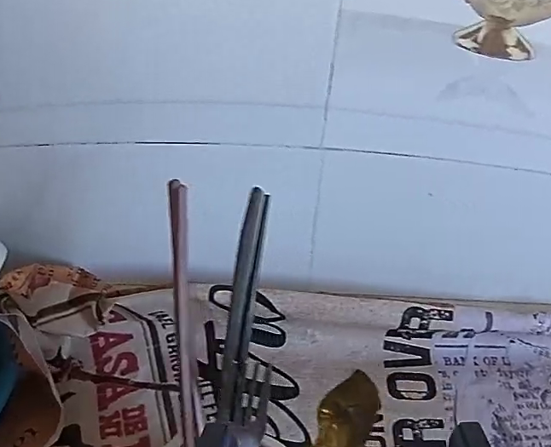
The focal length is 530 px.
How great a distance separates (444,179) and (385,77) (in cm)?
8.8

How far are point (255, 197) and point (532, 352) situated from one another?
32.2 cm

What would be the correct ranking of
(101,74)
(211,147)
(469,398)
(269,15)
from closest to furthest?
1. (269,15)
2. (101,74)
3. (211,147)
4. (469,398)

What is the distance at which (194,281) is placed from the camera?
41.3cm

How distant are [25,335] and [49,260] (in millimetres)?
99

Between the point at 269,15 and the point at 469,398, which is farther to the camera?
the point at 469,398

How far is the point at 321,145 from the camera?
1.133 ft

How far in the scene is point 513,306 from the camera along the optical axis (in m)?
0.409

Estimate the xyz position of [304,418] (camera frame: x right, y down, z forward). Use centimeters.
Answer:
(2.0, 14.3, 36.8)

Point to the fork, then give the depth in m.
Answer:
(251, 412), 0.257 m

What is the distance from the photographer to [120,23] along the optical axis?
0.983ft

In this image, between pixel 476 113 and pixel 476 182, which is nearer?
pixel 476 113

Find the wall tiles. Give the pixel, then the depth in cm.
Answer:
(174, 12), 29.6 cm

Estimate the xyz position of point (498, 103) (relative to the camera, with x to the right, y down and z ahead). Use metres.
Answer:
(0.143, -0.084, 0.319)

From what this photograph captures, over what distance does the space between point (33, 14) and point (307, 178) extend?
0.715 ft

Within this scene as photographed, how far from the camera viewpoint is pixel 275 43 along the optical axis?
30.7 centimetres

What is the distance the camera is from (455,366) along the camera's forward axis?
41.2cm

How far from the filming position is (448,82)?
31.4 cm

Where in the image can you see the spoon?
[340,416]

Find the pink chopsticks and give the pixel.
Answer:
(180, 301)

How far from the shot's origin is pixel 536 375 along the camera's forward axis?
0.403 meters
